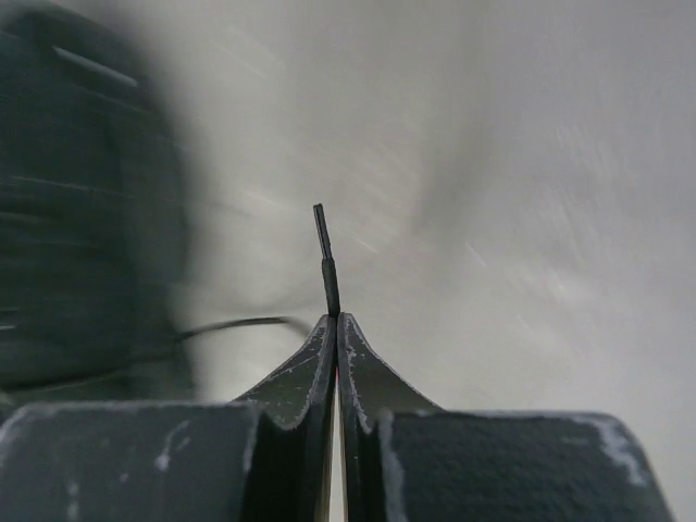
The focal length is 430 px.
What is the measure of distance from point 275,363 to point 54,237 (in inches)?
5.71

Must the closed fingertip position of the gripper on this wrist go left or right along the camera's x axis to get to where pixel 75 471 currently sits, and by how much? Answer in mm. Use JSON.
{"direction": "left", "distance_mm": 16}

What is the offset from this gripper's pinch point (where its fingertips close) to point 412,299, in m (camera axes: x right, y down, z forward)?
(0.038, -0.002, 0.077)

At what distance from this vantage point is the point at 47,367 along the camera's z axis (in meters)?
0.203

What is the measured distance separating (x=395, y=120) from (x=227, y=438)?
181 millimetres

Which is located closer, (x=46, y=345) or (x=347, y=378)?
(x=347, y=378)

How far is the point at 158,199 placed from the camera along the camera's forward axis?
215mm

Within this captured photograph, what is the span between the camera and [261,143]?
219mm

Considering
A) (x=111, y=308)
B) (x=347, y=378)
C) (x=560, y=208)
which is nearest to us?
(x=347, y=378)

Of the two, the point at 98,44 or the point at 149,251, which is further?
the point at 149,251

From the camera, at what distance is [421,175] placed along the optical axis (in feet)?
0.652

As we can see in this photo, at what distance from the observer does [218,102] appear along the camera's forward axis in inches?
8.59

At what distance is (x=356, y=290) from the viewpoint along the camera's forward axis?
23.6cm

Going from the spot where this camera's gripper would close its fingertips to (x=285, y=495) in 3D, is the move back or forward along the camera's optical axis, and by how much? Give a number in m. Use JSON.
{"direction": "back", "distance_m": 0.105}

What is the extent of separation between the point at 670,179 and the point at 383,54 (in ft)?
0.417

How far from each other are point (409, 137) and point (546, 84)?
0.059 m

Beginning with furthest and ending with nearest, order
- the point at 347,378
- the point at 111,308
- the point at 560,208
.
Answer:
the point at 111,308 → the point at 560,208 → the point at 347,378

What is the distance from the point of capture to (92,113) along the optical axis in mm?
187

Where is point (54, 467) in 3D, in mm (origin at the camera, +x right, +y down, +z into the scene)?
(-21, 15, 30)

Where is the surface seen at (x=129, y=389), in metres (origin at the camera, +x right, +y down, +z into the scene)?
(-0.123, 0.071, 0.238)

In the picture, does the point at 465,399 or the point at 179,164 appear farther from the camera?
the point at 465,399

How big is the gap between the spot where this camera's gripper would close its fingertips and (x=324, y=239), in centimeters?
8.6

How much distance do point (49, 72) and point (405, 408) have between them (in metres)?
0.201

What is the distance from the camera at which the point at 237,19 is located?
0.649 ft

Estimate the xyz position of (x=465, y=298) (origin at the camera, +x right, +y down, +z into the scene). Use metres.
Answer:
(0.060, 0.017, 0.216)

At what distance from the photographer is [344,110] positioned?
0.198m

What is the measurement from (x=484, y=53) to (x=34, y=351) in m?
0.240
